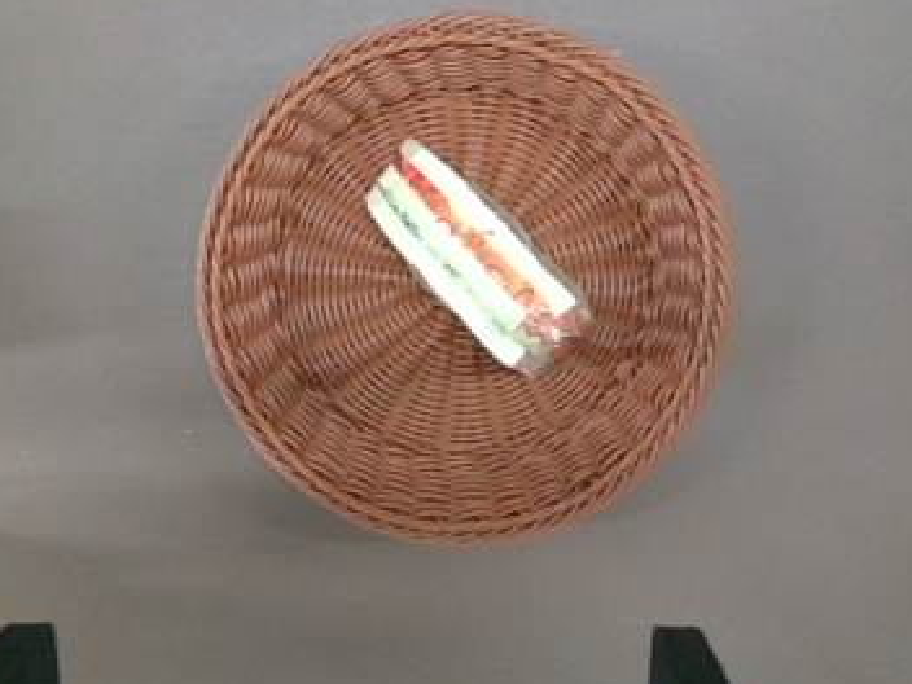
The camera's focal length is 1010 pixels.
Operator: Say how far the tool tip is from the basket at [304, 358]. In inches, please. No need to be exact.
Robot: The distance from the fingertips to the basket is 18 in.
Operator: Give the distance from the end effector fingertips to the sandwich. In inches, please. No need to be exact.
Robot: Measured from the fingertips, the sandwich is 14 in away.
